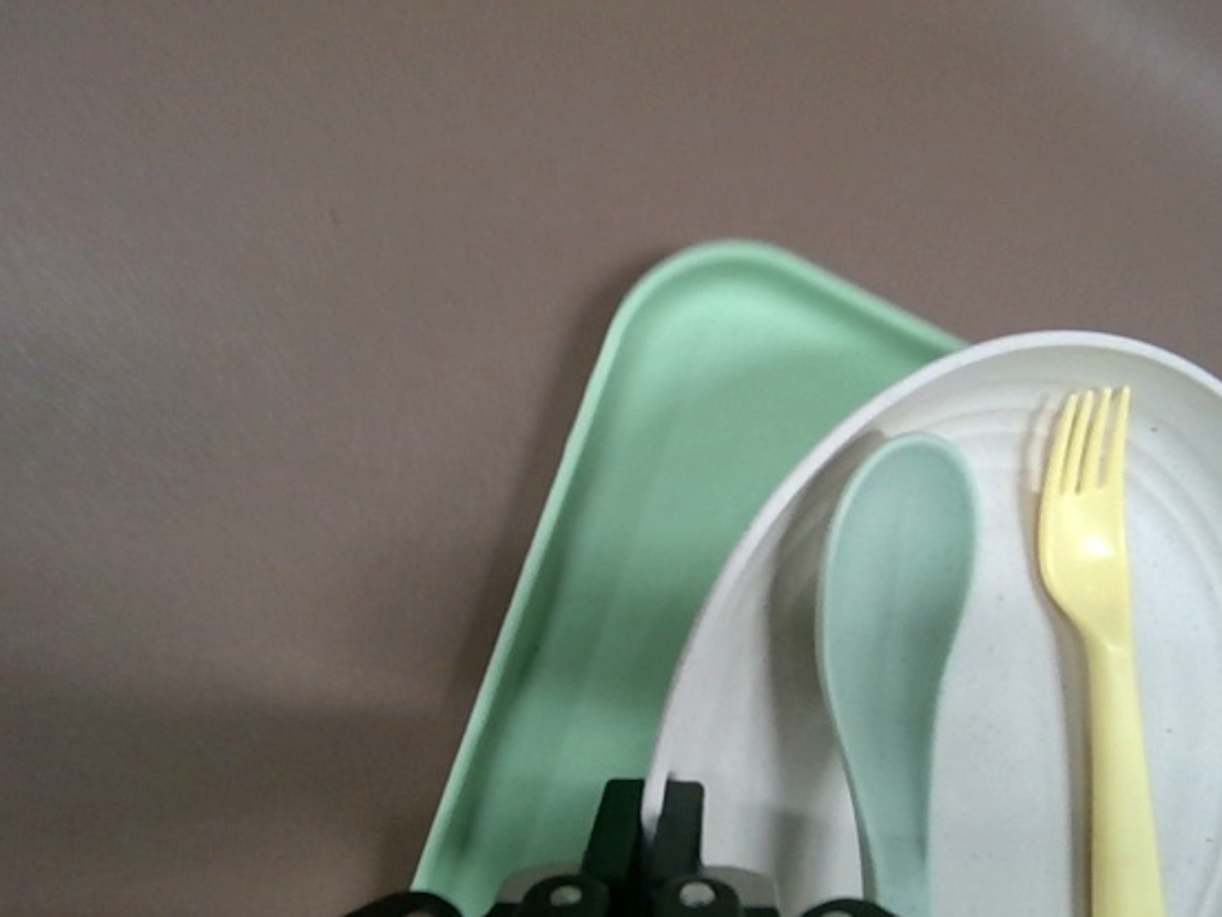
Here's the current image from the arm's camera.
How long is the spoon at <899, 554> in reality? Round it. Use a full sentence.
End to end, the spoon at <899, 554> spans about 9 centimeters.

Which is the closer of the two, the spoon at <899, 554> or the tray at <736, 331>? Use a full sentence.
The spoon at <899, 554> and the tray at <736, 331> differ in depth, and the closer of them is the spoon.

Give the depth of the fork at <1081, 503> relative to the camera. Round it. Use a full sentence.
Looking through the camera, the fork at <1081, 503> is about 19 centimeters away.

